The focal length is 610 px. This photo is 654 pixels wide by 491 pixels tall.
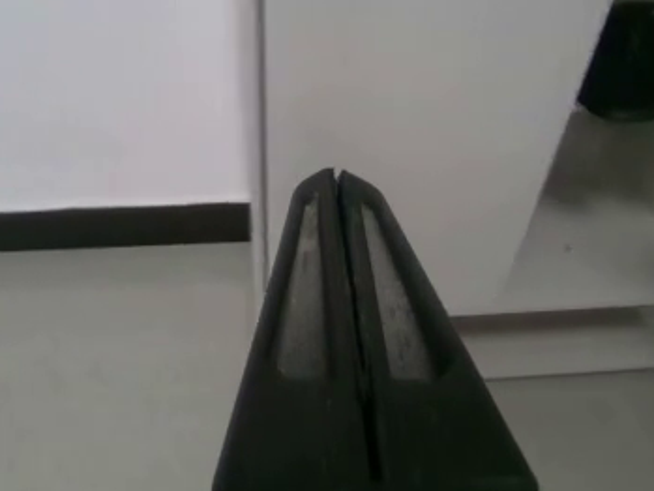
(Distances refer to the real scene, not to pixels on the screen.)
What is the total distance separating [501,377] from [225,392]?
376mm

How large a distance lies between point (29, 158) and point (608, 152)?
0.851m

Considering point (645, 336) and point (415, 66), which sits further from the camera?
point (645, 336)

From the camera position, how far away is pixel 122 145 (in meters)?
0.840

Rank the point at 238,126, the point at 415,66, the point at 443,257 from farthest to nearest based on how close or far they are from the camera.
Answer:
the point at 238,126 > the point at 443,257 > the point at 415,66

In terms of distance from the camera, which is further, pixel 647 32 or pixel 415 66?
pixel 647 32

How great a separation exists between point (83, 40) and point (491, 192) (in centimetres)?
52.9

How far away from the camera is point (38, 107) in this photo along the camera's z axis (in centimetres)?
78.0

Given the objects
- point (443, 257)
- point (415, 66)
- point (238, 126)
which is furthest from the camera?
point (238, 126)

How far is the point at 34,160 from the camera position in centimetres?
83.2

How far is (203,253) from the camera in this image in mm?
941

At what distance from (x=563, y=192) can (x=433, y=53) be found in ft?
1.510

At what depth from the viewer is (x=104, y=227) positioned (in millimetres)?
912

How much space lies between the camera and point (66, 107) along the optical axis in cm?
78.7

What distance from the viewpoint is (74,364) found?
0.812 meters

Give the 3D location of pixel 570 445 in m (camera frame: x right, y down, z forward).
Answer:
(0.312, 0.257, 0.814)

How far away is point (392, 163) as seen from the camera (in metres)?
0.565

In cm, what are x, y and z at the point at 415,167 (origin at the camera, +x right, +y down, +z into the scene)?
(8.0, -7.3, 57.1)

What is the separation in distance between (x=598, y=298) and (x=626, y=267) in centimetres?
7.3

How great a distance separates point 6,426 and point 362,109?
0.605 metres

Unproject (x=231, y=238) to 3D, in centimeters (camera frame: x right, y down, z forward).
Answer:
(-15.8, -1.1, 96.7)

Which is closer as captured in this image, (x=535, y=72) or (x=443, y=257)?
(x=535, y=72)

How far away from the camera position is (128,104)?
0.800 m
